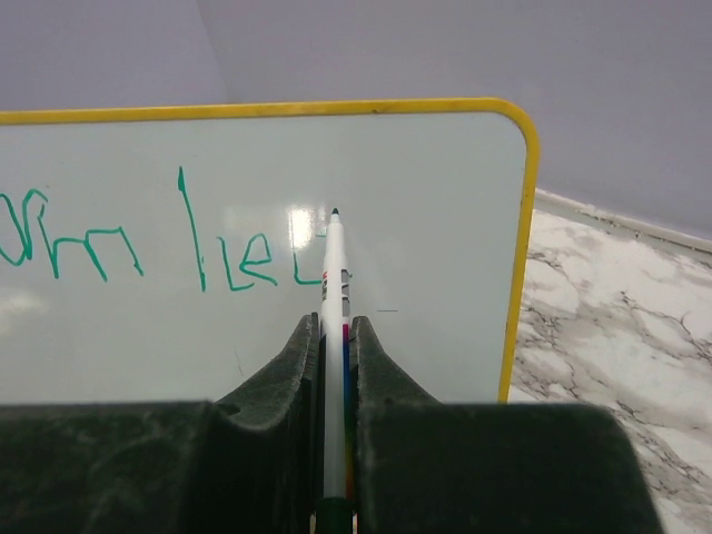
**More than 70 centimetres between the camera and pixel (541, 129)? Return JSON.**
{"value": false}

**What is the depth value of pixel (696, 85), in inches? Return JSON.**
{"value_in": 15.0}

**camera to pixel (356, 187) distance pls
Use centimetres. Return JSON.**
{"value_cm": 21.3}

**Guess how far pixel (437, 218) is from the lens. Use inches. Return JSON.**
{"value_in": 8.5}

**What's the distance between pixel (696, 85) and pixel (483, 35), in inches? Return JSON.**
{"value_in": 8.0}

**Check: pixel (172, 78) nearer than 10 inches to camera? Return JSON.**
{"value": false}

